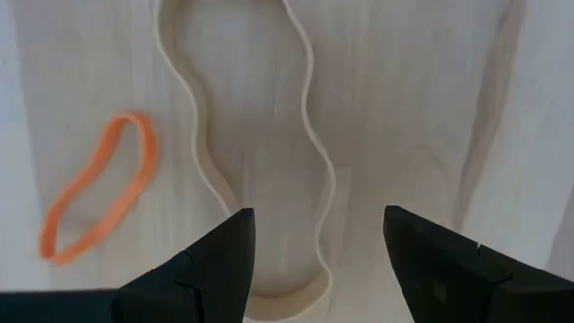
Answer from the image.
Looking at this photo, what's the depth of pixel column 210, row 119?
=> Approx. 13.4 centimeters
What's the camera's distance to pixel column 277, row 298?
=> Approx. 15.5 centimeters
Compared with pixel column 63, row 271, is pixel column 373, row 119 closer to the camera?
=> Yes
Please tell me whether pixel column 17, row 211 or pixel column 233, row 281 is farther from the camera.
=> Pixel column 17, row 211
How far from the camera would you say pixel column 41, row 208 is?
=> Approx. 14.7 centimeters
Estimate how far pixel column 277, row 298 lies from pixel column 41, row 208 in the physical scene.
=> Approx. 11.8 centimeters
